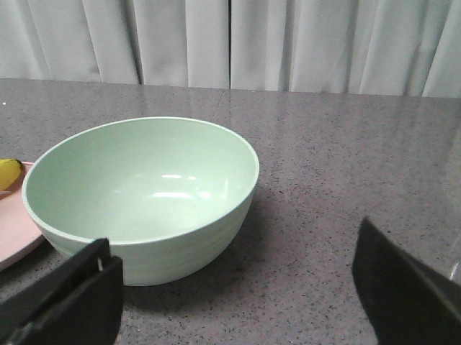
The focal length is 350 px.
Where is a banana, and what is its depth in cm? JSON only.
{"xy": [13, 165], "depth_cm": 43.7}
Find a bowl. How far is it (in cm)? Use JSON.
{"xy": [160, 186], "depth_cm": 40.9}
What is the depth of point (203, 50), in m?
0.722
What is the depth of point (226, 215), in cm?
25.4
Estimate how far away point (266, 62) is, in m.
0.717
